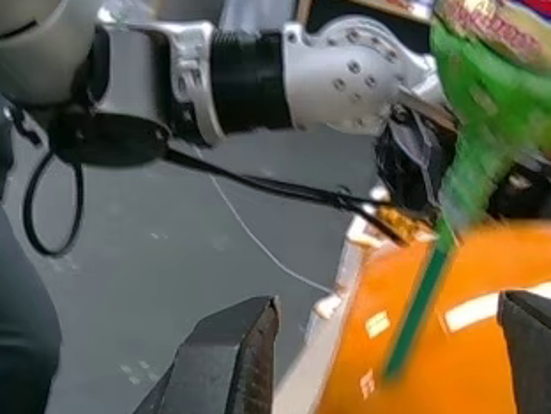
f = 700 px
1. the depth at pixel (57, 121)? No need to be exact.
Close to 15 in.
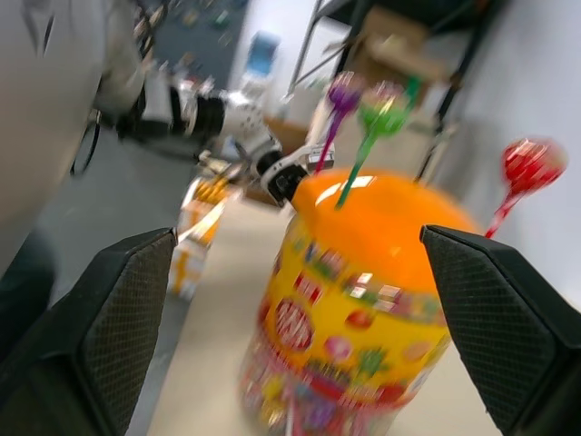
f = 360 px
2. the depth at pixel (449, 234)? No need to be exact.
Close to 4 in.
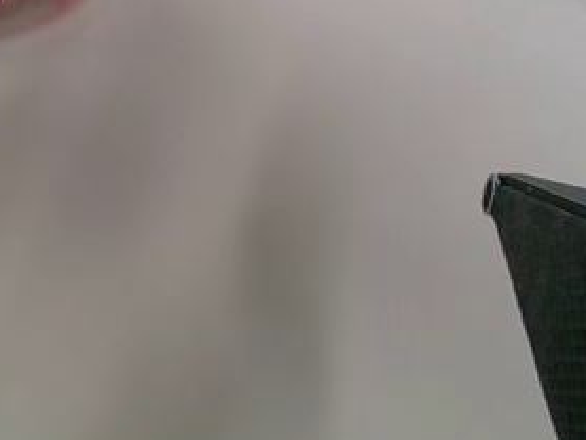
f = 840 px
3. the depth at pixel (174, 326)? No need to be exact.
Close to 7 in.
